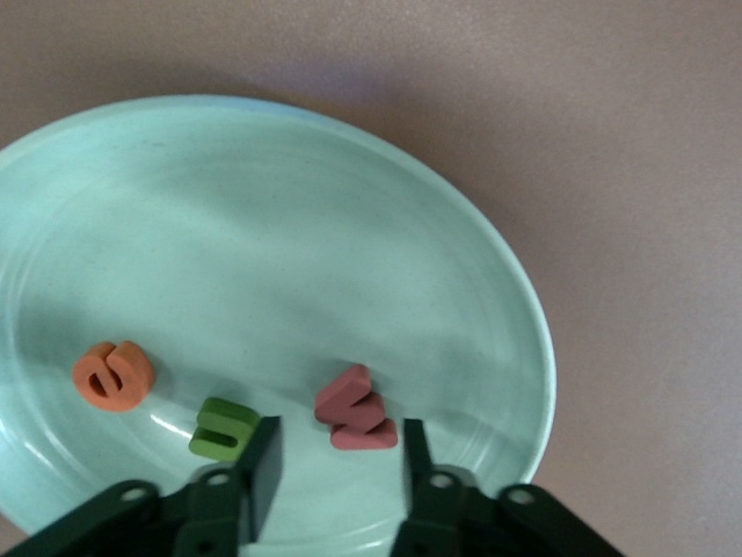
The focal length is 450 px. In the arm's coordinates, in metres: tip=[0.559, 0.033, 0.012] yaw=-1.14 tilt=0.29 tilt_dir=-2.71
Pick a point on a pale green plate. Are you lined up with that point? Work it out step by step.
Pale green plate: at (261, 243)
Spot straight below the gripper: (344, 440)
Error right in the image: about -0.024 m
Error up in the image: about 0.074 m
Image right, in the arm's axes = (cos(yaw), sin(yaw)) = (cos(-1.14), sin(-1.14)) = (0.418, -0.909)
Image up, in the arm's axes = (-sin(yaw), cos(yaw)) = (0.909, 0.418)
Move = error right * image right + error up * image up = -0.024 * (0.418, -0.909) + 0.074 * (0.909, 0.418) = (0.057, 0.053) m
Goal = tip + move = (0.559, 0.033) + (0.057, 0.053) = (0.616, 0.086) m
Distance to move = sqrt(0.057^2 + 0.053^2) = 0.078 m
Lined up (within 0.02 m)? 0.078 >= 0.02, so no
